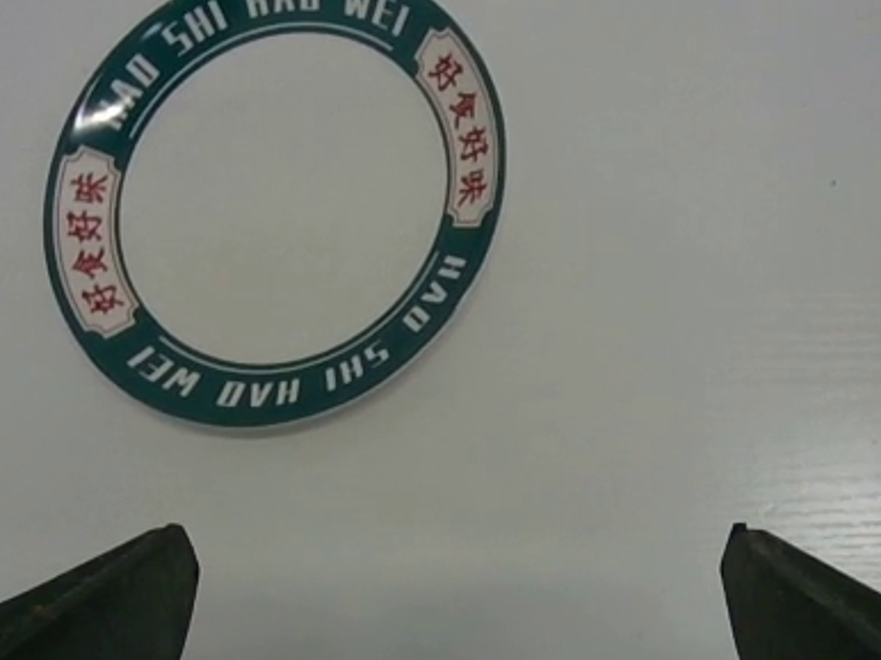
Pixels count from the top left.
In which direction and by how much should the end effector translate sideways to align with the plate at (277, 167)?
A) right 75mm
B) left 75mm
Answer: B
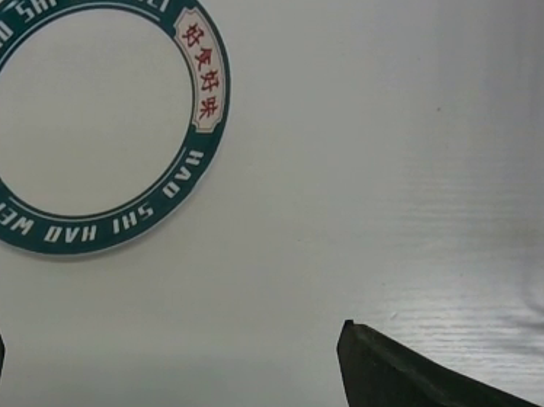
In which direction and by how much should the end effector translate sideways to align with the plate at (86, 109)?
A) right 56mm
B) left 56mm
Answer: B
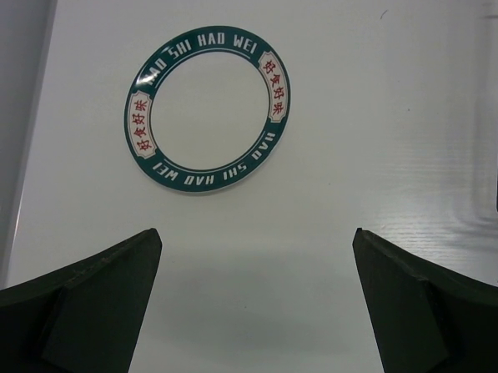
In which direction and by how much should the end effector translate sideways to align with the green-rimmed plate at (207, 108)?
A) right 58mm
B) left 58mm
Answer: B
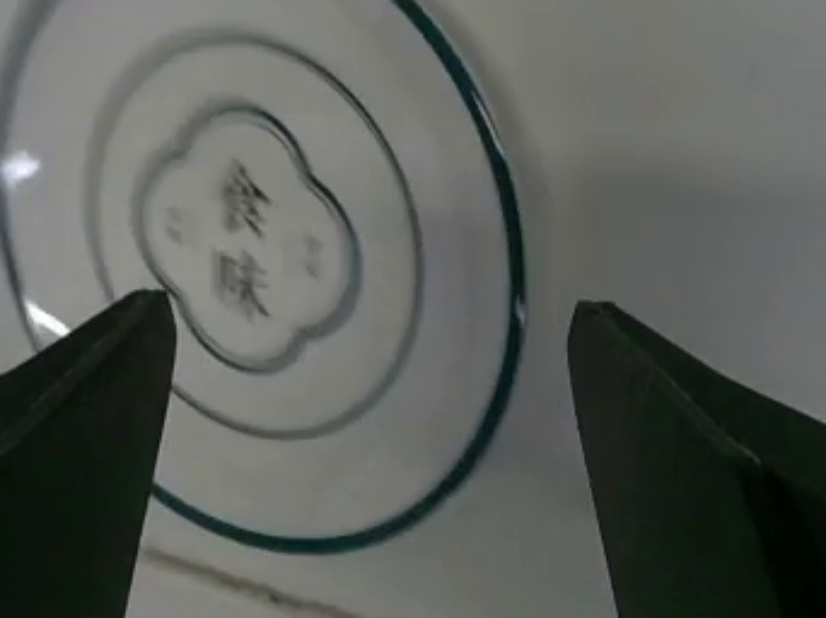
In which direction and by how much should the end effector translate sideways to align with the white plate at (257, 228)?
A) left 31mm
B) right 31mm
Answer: A
